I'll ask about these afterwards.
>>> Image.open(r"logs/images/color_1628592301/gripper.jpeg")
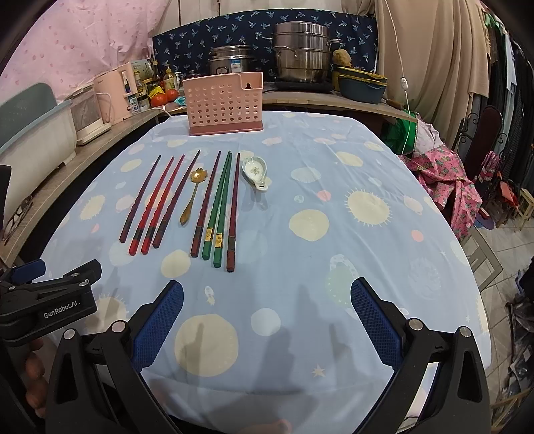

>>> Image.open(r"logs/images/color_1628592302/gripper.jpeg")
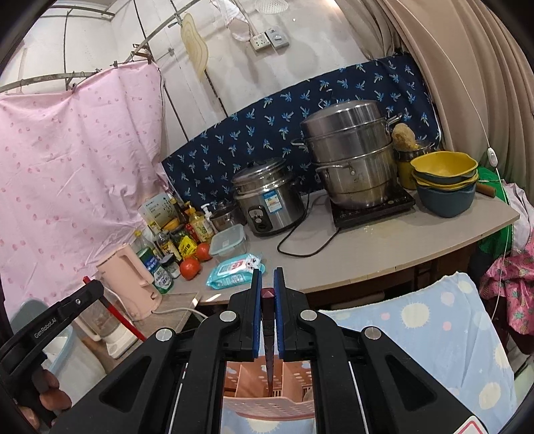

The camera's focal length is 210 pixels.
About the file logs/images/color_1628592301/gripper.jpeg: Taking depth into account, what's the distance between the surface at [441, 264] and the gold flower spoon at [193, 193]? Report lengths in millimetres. Roughly 345 millimetres in a straight line.
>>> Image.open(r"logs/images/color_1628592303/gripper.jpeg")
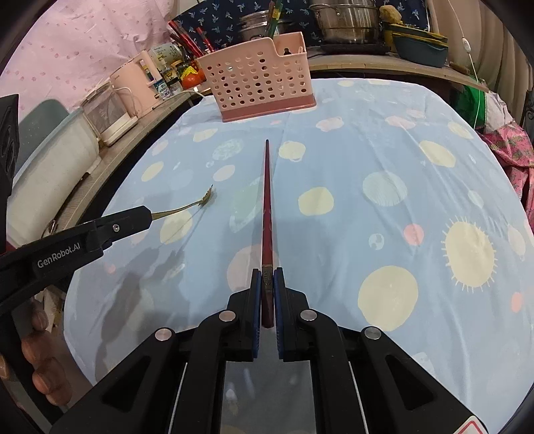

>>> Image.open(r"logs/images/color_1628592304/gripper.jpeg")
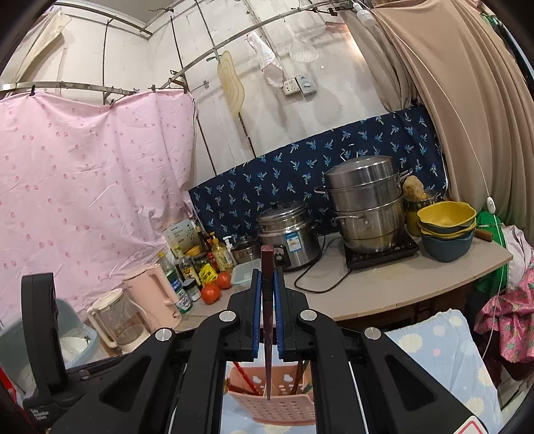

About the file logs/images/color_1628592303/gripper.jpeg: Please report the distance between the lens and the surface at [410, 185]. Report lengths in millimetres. Its depth is about 167 millimetres.
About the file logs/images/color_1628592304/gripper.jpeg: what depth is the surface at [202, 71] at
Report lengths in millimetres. It's roughly 1054 millimetres from the lens.
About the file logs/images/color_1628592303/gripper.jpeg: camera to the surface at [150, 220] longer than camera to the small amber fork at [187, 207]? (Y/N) N
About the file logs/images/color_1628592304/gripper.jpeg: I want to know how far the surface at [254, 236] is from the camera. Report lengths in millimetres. Around 1253 millimetres.
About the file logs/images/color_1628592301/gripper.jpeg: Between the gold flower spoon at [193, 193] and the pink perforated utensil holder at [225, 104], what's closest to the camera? Should be the gold flower spoon.
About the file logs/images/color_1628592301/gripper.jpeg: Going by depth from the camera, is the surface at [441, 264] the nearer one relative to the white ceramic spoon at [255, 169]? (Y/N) Y
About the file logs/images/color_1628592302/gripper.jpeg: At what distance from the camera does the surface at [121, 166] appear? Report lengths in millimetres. Looks like 801 millimetres.
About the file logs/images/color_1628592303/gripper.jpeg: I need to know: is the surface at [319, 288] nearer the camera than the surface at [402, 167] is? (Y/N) Y
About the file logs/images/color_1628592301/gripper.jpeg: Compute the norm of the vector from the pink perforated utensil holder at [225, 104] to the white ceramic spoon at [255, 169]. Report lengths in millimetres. Looks like 225 millimetres.
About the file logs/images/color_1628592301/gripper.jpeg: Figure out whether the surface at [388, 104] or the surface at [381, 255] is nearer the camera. It looks like the surface at [381, 255] is nearer.
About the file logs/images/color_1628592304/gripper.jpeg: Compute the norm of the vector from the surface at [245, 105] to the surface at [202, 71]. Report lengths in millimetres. About 435 millimetres apart.
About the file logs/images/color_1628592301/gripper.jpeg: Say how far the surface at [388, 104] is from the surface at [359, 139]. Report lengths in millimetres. 648 millimetres or so.
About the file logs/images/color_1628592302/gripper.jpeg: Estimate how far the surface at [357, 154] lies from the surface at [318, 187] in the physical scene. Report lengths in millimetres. It's about 512 millimetres.
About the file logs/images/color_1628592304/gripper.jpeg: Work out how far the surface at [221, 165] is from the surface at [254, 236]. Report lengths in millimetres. Close to 488 millimetres.
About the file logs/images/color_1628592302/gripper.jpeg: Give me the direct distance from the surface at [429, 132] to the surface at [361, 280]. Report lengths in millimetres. approx 713 millimetres
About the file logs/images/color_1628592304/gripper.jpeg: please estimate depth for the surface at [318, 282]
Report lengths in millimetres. It's roughly 719 millimetres from the lens.
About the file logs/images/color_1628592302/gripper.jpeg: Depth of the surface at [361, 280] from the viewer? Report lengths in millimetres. It's 441 millimetres away.
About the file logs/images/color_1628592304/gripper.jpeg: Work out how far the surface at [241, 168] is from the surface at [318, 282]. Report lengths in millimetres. Roughly 704 millimetres.
